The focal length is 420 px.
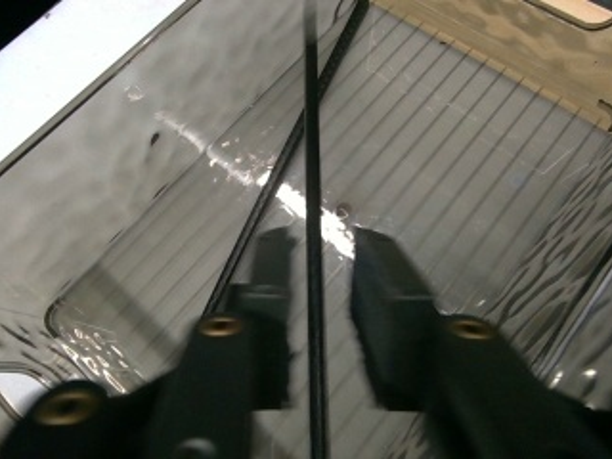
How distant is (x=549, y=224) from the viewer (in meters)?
0.192

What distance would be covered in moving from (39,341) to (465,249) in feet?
0.613

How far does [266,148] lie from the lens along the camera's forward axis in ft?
0.681

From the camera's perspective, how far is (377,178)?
201 millimetres

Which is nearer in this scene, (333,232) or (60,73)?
(333,232)

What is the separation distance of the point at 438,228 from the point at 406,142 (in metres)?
0.046

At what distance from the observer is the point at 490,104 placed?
0.700 ft

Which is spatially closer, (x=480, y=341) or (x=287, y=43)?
(x=480, y=341)

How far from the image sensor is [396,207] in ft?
0.644

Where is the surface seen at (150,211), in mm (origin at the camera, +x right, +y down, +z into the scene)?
(-76, -9, 198)

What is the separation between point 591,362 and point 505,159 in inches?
3.68

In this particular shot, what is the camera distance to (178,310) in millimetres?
182

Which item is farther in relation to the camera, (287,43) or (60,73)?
(60,73)

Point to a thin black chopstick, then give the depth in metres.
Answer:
[312,144], 0.206 metres

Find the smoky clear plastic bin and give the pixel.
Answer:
(18,220)

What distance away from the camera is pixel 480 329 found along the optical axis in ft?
0.226

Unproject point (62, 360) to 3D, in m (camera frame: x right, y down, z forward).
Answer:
(-0.103, 0.055, 0.168)

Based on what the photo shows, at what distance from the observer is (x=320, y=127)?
0.691ft

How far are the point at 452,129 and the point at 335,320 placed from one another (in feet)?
0.362
